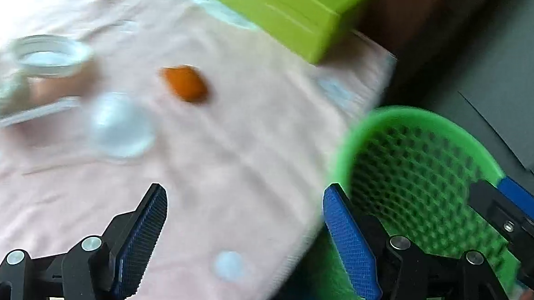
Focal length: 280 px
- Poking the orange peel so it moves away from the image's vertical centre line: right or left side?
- right
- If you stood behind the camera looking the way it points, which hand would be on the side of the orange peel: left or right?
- left
